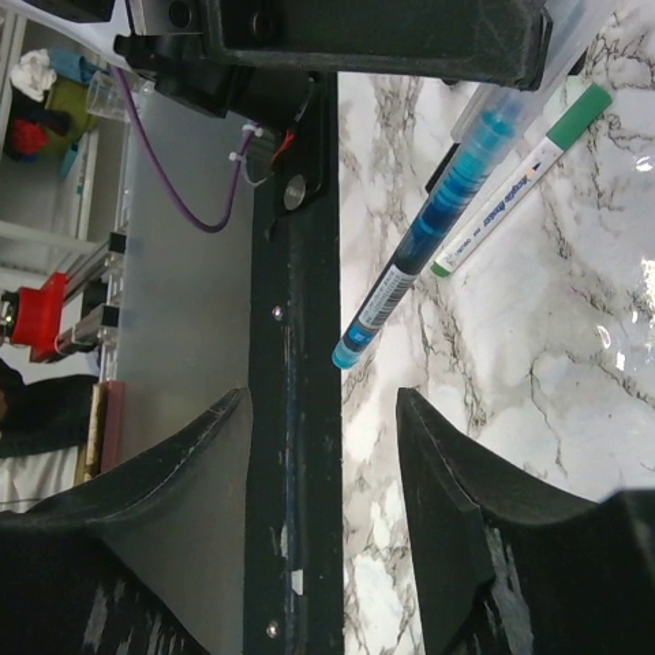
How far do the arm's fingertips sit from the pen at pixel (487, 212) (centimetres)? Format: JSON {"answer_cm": 18}
